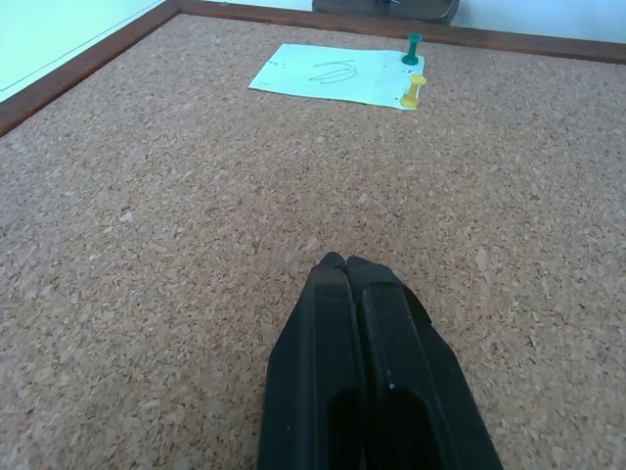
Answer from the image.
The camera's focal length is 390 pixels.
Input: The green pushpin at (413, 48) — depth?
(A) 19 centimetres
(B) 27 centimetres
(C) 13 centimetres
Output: A
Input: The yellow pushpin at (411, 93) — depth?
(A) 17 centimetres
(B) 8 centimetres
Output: A
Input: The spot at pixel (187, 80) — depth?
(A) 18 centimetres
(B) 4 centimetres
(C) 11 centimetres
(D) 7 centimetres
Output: A
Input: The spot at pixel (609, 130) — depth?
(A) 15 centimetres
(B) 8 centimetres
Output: A
